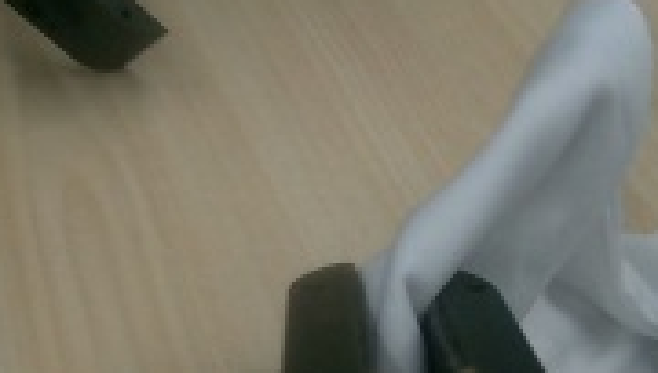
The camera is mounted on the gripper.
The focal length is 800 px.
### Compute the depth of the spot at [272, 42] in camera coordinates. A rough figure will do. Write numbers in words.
twenty-three centimetres

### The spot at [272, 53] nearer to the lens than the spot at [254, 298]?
no

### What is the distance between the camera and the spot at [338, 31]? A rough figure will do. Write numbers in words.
twenty-three centimetres

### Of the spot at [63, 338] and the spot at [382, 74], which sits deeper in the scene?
the spot at [382, 74]

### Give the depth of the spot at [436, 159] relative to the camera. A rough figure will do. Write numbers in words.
twenty-one centimetres

